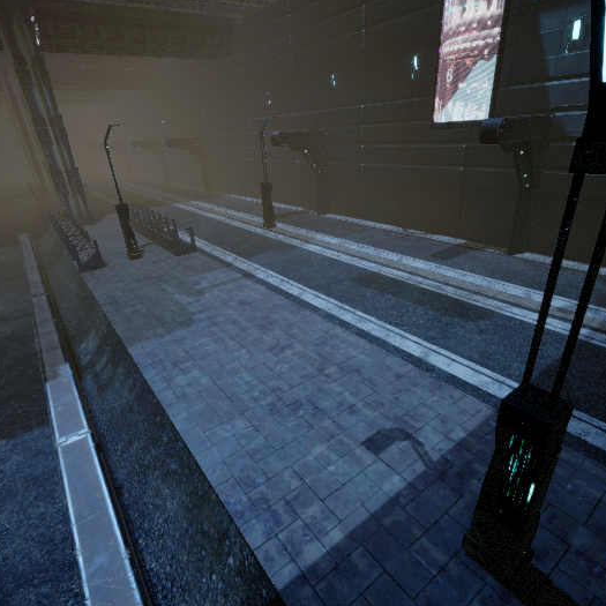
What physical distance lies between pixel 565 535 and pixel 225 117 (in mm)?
33892

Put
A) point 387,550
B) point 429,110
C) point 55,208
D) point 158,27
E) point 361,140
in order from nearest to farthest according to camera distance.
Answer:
point 387,550 < point 429,110 < point 361,140 < point 158,27 < point 55,208

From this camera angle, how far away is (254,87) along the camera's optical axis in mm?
26818

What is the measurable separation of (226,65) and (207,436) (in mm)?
30115

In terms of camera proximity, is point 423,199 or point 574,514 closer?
point 574,514

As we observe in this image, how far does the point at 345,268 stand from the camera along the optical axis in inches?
574

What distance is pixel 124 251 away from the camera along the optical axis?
741 inches

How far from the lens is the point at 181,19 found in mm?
24356

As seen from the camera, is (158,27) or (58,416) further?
(158,27)

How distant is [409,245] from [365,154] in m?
6.52

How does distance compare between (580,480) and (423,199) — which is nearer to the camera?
(580,480)

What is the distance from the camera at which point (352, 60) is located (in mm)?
19320

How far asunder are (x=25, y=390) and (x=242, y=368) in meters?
6.60

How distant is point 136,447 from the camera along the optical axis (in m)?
7.75

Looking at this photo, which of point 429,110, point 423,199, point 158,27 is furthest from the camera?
point 158,27

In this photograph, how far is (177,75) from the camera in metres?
36.0

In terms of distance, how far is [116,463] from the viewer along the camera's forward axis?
764cm

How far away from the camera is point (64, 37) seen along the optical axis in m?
21.5

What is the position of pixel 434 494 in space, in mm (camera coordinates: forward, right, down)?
(5477, 1970, 2877)

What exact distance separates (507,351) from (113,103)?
217 feet

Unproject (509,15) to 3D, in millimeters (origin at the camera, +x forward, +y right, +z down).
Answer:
(13377, 7304, -10141)

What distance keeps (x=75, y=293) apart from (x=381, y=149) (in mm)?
16009

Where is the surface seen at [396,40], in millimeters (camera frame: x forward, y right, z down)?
(16925, 4197, -11743)
